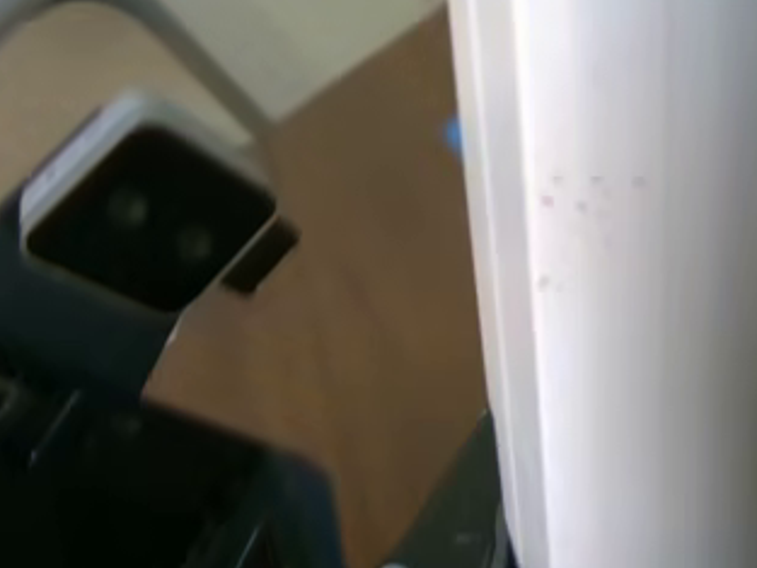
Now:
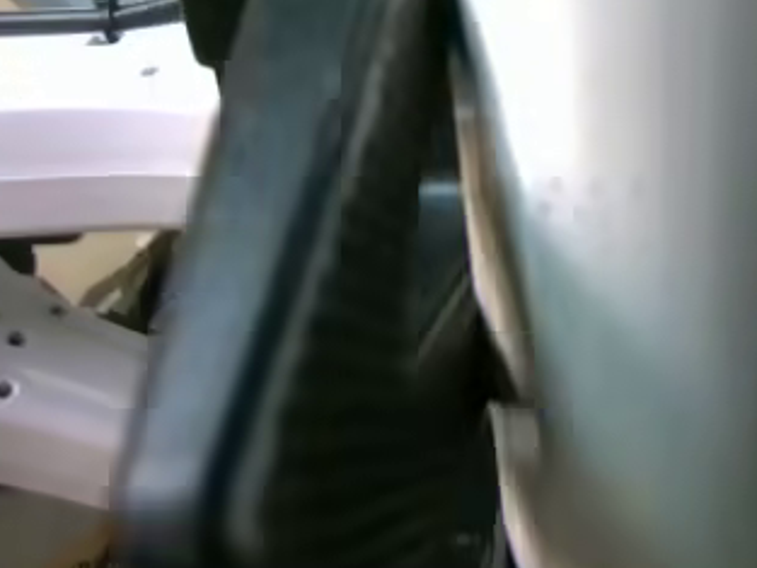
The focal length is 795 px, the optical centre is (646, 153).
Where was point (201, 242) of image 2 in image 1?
moved
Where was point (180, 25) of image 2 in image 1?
out of view
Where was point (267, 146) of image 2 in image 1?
moved
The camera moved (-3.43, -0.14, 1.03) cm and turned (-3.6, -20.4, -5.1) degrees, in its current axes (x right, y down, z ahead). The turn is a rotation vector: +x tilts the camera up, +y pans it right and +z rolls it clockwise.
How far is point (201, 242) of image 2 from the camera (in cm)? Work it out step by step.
Match in image 1: it moved, so can't triangulate
Depth by eye ≈ 4.1 cm
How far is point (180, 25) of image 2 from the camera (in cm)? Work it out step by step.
Match in image 1: out of view, so can't triangulate
Depth by eye ≈ 23.4 cm
